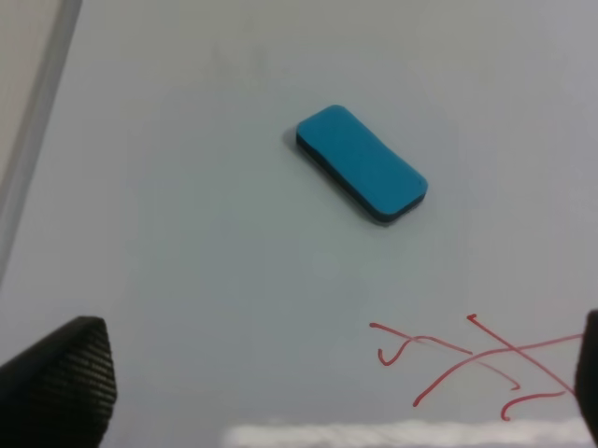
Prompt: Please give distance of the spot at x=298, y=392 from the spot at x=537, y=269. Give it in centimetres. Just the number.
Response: 19.2

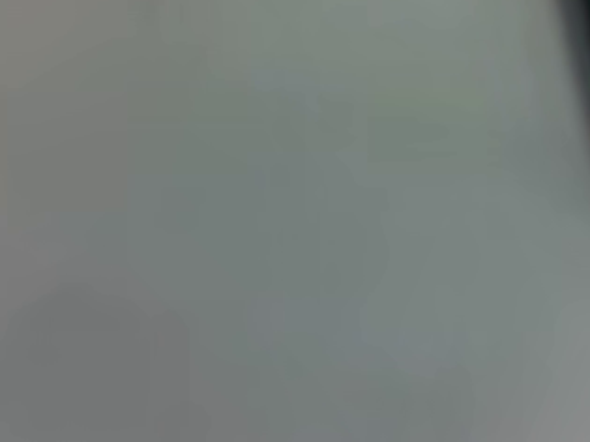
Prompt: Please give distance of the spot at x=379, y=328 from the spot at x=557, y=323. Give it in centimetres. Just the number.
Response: 3.9

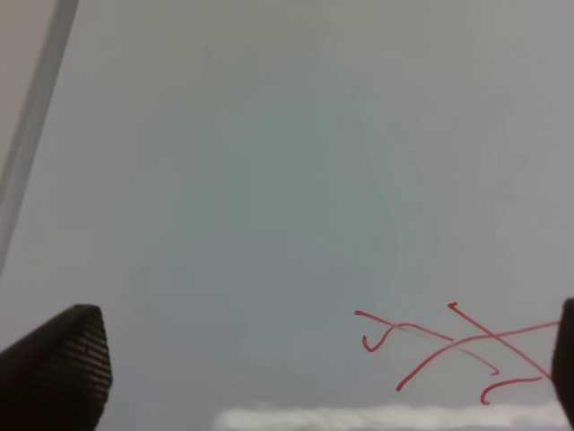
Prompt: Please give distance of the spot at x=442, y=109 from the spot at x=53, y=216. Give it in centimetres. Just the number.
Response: 32.3

